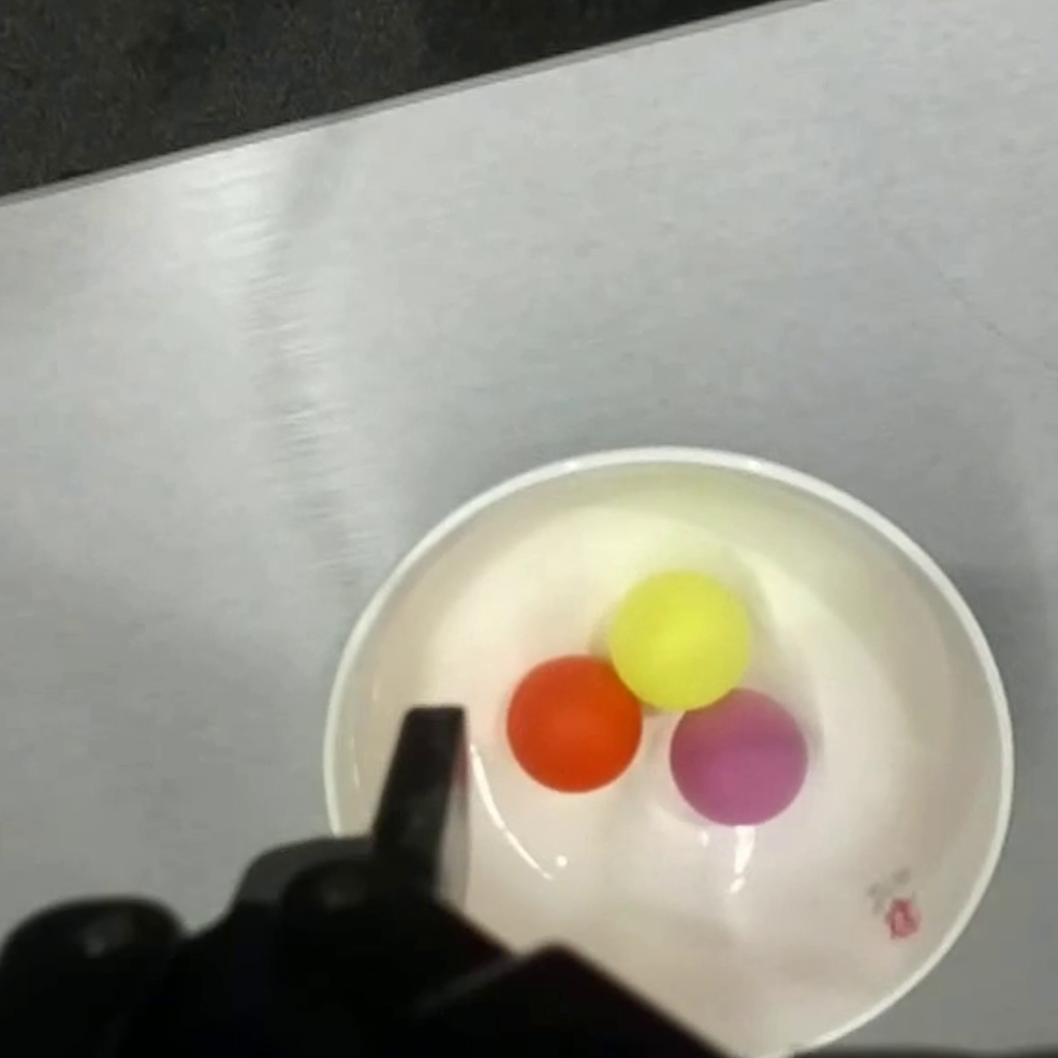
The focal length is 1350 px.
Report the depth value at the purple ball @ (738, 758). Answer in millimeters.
About 371mm.
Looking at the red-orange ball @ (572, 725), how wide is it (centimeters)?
About 3.8cm.
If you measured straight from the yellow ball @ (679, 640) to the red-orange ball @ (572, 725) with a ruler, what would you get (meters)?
About 0.038m.
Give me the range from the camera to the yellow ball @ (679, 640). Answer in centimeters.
About 36.5cm.
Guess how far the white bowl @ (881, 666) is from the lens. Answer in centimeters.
About 38.1cm.
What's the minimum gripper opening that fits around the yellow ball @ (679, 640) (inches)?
About 1.6in.
